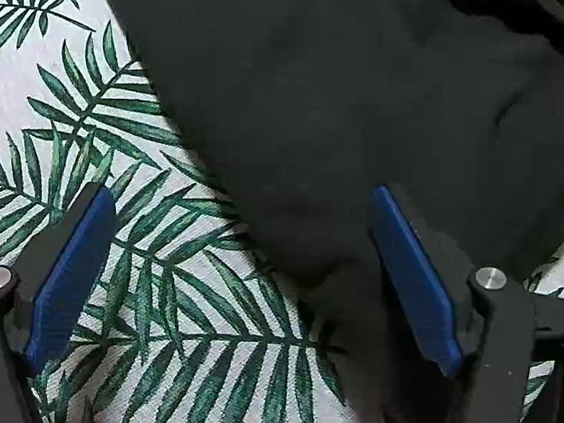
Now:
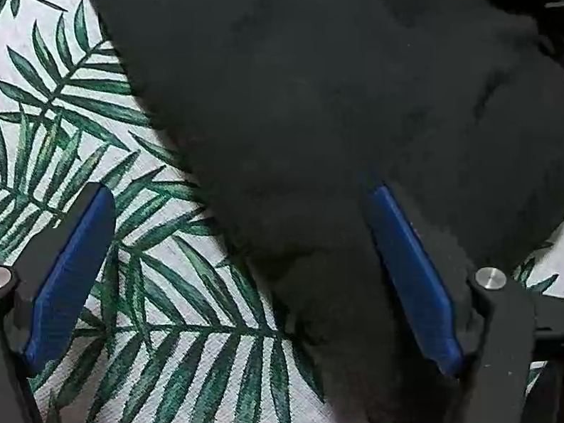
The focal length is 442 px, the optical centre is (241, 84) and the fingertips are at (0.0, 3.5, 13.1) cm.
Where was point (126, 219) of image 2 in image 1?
[158, 234]
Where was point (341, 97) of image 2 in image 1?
[357, 116]
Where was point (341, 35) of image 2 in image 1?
[363, 59]
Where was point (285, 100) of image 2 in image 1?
[306, 120]
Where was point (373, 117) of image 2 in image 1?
[393, 138]
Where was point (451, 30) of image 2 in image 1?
[465, 52]
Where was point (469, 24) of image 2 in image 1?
[483, 46]
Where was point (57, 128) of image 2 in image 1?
[89, 146]
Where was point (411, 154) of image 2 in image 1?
[423, 168]
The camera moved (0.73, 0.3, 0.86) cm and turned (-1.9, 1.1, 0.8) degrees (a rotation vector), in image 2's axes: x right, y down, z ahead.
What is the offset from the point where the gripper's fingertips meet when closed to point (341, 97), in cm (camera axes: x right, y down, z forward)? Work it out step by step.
Match in image 1: (357, 116)
Lens distortion: too large to triangulate
Estimated depth: about 14.6 cm
Right of the camera = (x - centre x) * depth / focal length = (341 - 241) * 14.6 / 442 = 3.3 cm
Down from the camera = (y - centre y) * depth / focal length = (97 - 84) * 14.6 / 442 = 0.4 cm
Offset = (right, down, depth) - fingertips = (3.3, 0.4, 14.6) - (0.0, 3.5, 13.1) = (3.3, -3.1, 1.5) cm
If I closed now, would that point be between the fingertips? no
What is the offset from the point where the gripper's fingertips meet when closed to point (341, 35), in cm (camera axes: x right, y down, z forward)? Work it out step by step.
Match in image 1: (363, 59)
Lens distortion: small
With the camera's turn undone = (363, 59) rotated by (1.9, -1.1, -0.8) degrees = (354, 43)
Shift in x = 354 - 341 = 13 px
Pixels from centre = 354 - 241 = 113 px
Depth = (focal length * move right - pixels from centre * move ahead) / shift = (442 * 0.73 - 113 * 0.86) / 13 = (322.66 - 97.18) / 13 = 225.48 / 13 = 17.3 cm
Right of the camera = (x - centre x) * depth / focal length = (341 - 241) * 17.3 / 442 = 3.9 cm
Down from the camera = (y - centre y) * depth / focal length = (35 - 84) * 17.3 / 442 = -1.9 cm
Offset = (right, down, depth) - fingertips = (3.9, -1.9, 17.3) - (0.0, 3.5, 13.1) = (3.9, -5.4, 4.2) cm
If I closed now, would that point be between the fingertips? no
